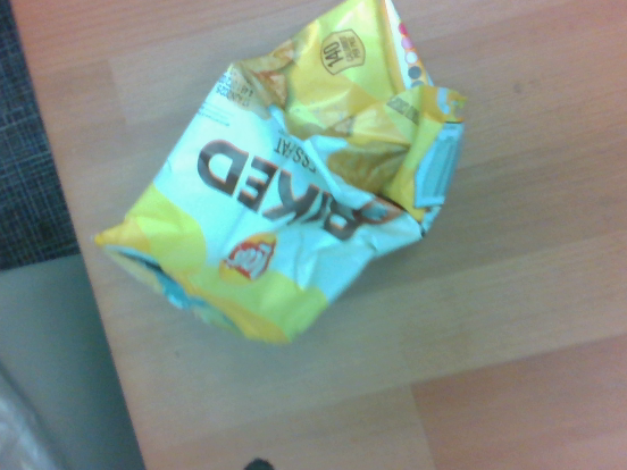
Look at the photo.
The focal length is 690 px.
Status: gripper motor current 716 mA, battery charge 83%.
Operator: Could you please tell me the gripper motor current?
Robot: It is 716 mA.
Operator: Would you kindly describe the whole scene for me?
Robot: A crumpled yellow and pale blue Lay's Baked bag lies on a light brown wood-patterned surface. Along the left side, past the edge of the surface, there is a dark textured area with a smooth grey area below it. A small dark object is partly visible at the bottom edge.
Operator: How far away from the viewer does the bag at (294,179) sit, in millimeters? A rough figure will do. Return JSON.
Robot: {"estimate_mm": 271}
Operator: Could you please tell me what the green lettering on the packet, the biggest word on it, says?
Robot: The biggest word is brown, and it says "BAKED".
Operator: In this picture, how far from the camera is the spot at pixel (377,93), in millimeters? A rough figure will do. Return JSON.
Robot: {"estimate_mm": 286}
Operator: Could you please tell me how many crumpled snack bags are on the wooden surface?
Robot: There is one crumpled snack bag on the wooden surface.
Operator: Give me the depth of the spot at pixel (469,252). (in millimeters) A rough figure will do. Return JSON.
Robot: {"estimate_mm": 299}
